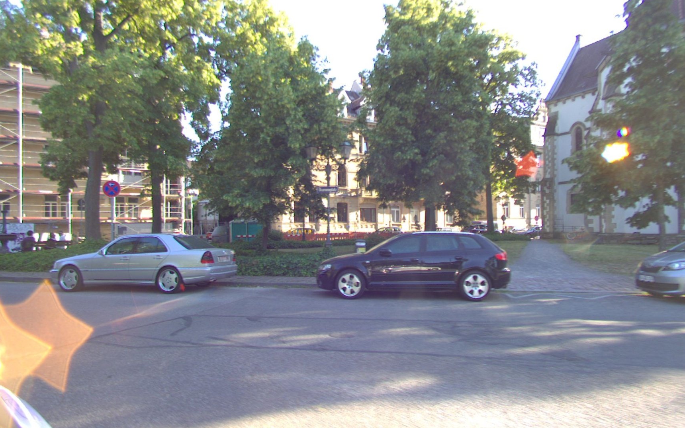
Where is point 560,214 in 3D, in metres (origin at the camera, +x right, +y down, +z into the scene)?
(19.32, 0.05, 35.03)

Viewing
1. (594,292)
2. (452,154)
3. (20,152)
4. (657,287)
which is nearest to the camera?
(657,287)

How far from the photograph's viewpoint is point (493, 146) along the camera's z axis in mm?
19032

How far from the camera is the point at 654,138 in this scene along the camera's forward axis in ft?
35.2

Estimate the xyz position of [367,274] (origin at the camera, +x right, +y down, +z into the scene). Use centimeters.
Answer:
(53, 123, 828)

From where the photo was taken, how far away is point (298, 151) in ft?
39.9

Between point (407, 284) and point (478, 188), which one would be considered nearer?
point (407, 284)

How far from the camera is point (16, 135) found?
31.9 m

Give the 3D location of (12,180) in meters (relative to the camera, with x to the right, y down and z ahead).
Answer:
(-25.98, -2.55, 31.61)

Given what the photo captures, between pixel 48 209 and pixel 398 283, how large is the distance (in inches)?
1605

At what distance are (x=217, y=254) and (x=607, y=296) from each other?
349 inches

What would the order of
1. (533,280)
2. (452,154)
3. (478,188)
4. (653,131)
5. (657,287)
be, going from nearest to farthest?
(657,287) → (533,280) → (653,131) → (452,154) → (478,188)

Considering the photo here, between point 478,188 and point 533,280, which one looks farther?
point 478,188

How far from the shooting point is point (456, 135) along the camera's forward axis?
15846mm

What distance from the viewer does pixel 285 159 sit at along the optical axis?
12.8 meters

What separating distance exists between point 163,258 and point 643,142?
1287 cm

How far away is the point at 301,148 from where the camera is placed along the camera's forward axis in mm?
12491

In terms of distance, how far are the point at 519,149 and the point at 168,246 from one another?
32.4m

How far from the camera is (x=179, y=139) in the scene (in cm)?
1772

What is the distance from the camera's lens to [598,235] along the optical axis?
82.5 feet

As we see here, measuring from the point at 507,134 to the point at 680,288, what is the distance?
29.6 metres

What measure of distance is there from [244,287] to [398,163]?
26.5ft
